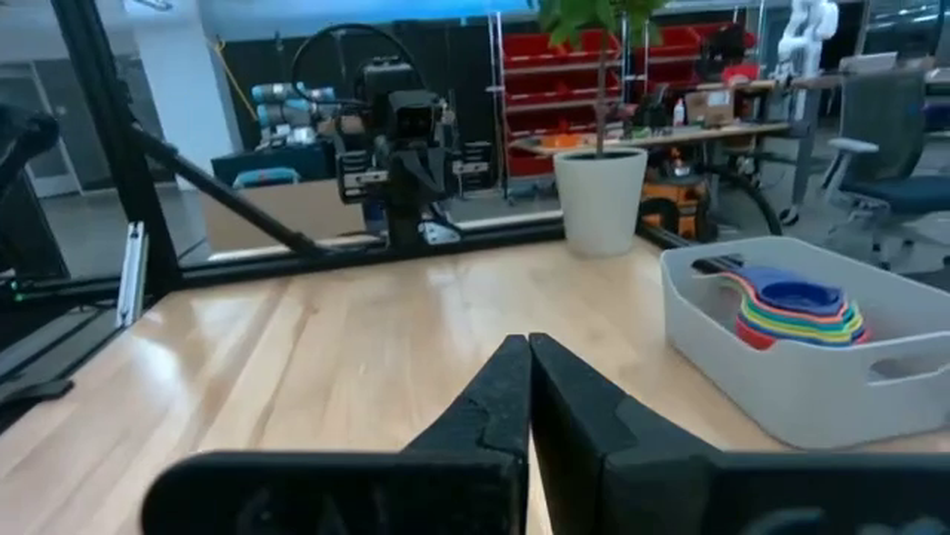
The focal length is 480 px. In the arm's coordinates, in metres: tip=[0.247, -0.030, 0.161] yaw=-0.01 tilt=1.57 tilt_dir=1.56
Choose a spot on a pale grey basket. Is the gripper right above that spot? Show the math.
Pale grey basket: pixel (829, 396)
Where the gripper would land: below the picture
Offset right in the picture ~ 0.192 m
Offset up in the picture ~ 0.149 m
Picture right, in the arm's axes = (cos(yaw), sin(yaw)) = (cos(-0.01), sin(-0.01)) = (1.000, -0.010)
Picture up, in the arm's axes = (-sin(yaw), cos(yaw)) = (0.010, 1.000)
Move = offset right * picture right + offset up * picture up = 0.192 * (1.000, -0.010) + 0.149 * (0.010, 1.000) = (0.193, 0.147) m
Goal = tip + move = (0.247, -0.030) + (0.193, 0.147) = (0.440, 0.117) m
Distance to move = sqrt(0.193**2 + 0.147**2) = 0.243 m
Lined up (within 0.02 m)? 0.243 >= 0.02, so no
